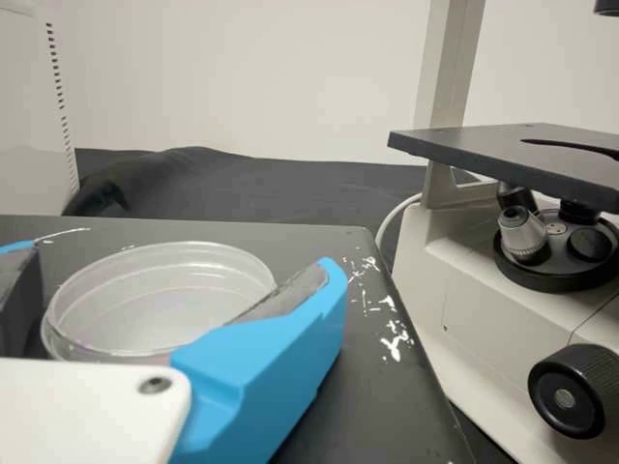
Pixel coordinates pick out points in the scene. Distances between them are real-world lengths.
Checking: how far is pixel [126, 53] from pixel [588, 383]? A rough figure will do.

87 centimetres

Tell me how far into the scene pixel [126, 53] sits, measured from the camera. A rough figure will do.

81 centimetres

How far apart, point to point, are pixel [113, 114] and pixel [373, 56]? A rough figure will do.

52 centimetres

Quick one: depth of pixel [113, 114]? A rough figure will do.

86 centimetres

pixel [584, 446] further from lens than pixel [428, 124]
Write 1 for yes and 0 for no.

0

